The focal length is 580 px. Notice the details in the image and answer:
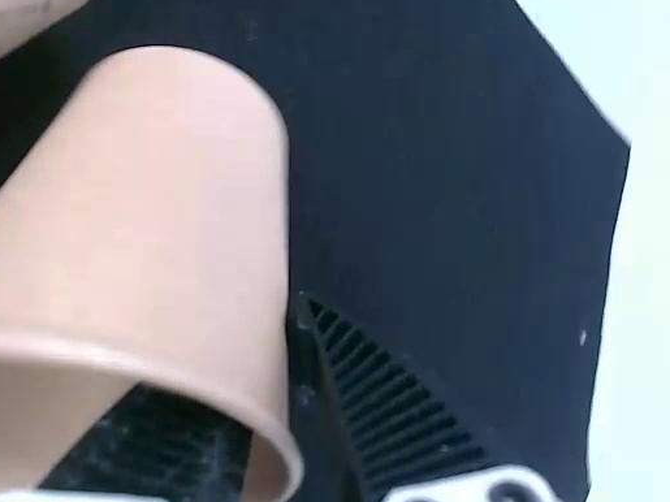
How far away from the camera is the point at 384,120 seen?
29.1 centimetres

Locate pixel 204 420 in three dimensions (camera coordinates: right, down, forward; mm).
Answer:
(-22, 28, 99)

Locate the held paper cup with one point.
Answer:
[147, 242]

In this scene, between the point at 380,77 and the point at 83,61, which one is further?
the point at 380,77

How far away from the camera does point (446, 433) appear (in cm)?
9.5

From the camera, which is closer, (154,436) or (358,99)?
(154,436)

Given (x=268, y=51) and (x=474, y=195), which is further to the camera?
(x=474, y=195)

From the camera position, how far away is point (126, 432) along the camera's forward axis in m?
0.094

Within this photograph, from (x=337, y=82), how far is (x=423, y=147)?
6.5 centimetres

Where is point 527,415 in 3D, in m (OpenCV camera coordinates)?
(0.121, 0.104, 0.369)

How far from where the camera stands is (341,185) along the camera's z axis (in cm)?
27.0

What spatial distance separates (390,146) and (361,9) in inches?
2.63

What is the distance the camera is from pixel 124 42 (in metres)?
0.203

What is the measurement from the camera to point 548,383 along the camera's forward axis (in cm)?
38.7

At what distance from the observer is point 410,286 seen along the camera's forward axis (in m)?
0.299

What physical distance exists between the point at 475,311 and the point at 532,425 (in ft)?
0.313

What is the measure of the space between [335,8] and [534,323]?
0.231 meters

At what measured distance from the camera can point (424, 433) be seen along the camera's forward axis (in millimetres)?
96
